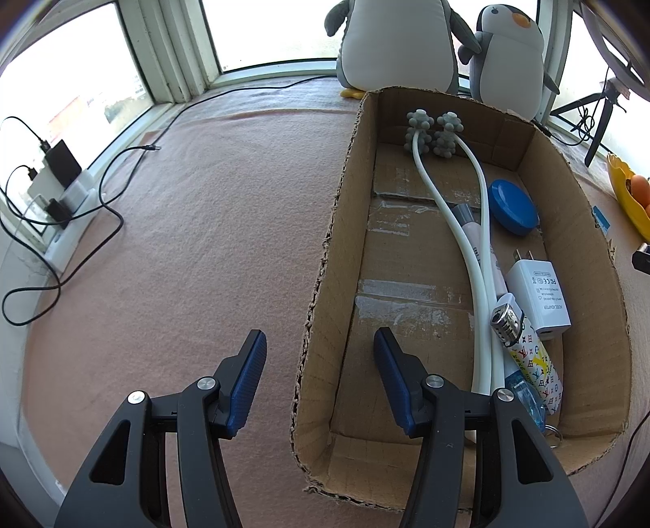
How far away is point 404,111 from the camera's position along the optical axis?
7.17 inches

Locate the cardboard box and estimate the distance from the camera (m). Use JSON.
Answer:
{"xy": [320, 284], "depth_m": 0.083}

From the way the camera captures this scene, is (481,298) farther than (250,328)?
No

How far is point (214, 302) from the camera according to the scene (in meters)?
0.15

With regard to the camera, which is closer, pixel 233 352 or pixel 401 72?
pixel 233 352

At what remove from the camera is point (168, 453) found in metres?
0.10

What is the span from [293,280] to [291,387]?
65 mm

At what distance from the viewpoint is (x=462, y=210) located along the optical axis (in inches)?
5.86

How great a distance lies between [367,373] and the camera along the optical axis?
11.9 centimetres

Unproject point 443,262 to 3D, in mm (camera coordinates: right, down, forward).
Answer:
(79, -5, 147)

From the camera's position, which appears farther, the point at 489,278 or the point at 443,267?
the point at 443,267

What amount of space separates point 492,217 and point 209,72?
22.30 inches

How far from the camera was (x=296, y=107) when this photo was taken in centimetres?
28.9

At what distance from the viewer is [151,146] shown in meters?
0.28

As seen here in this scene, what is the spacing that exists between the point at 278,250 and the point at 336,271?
0.258 ft

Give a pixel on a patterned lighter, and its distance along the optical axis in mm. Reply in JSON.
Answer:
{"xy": [528, 358], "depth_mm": 86}

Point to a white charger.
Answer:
(537, 295)

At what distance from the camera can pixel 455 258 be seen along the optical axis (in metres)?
0.15

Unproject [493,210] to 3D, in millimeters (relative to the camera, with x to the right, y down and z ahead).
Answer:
(128, -44, 149)

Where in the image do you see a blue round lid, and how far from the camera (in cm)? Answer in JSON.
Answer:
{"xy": [513, 206], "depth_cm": 14.1}

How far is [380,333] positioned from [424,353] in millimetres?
33
